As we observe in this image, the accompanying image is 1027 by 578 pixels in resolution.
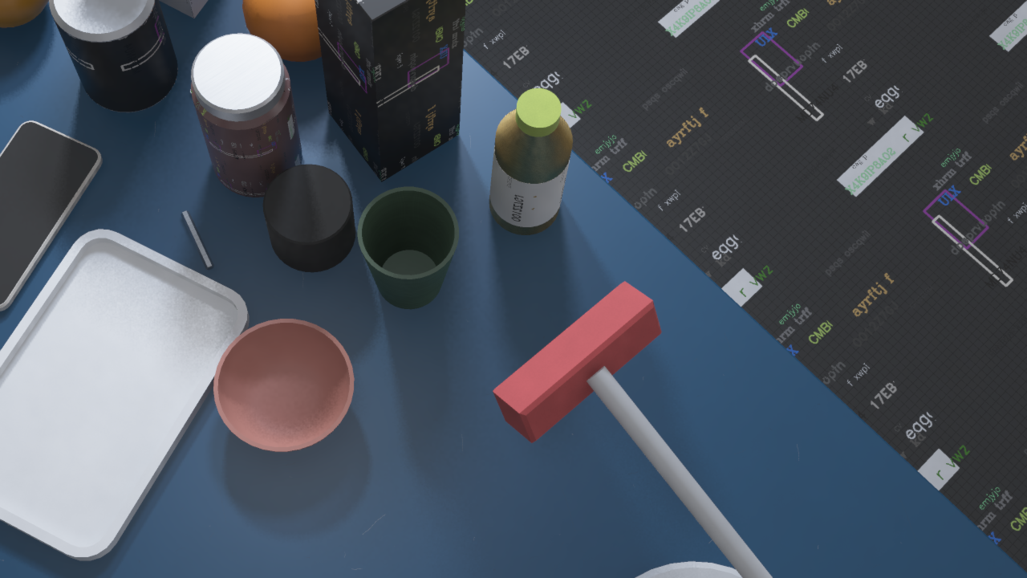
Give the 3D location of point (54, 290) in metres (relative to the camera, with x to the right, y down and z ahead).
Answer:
(-0.331, 0.001, 1.035)

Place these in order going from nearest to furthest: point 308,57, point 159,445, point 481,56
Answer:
point 159,445
point 308,57
point 481,56

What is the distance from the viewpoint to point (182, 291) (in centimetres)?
104.6

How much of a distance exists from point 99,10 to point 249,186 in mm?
161

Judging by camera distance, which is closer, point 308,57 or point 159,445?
point 159,445

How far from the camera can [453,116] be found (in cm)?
107.6

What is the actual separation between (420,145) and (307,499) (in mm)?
278

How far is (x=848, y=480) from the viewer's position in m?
1.02

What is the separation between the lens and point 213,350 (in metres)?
1.03

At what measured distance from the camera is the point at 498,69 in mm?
2149

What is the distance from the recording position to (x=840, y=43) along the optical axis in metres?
2.20

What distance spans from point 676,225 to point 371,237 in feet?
3.63

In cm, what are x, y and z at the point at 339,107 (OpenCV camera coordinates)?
(-13.0, -13.6, 107.1)

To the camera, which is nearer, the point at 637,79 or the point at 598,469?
the point at 598,469

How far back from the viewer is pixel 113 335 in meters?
1.03

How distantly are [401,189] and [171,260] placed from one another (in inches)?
7.27

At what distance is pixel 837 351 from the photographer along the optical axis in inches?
79.17

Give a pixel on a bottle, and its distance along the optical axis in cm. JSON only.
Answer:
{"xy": [530, 164], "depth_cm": 98.1}
